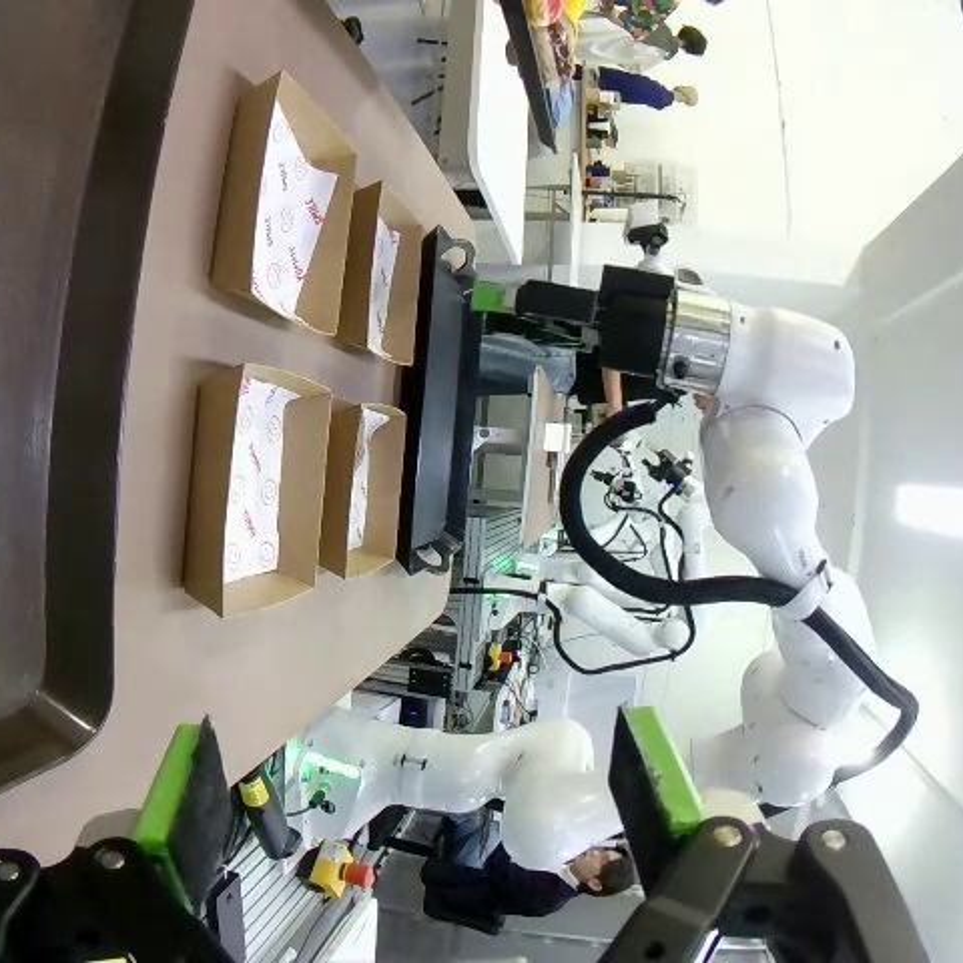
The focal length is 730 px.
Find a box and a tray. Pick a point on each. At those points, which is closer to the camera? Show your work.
Box: pixel (307, 416), depth ≈ 51.5 cm
Tray: pixel (440, 456), depth ≈ 92.6 cm
Depths: 51.5 < 92.6
Closer to the camera: box
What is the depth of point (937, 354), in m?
2.811
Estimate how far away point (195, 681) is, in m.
0.415
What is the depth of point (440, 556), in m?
0.945
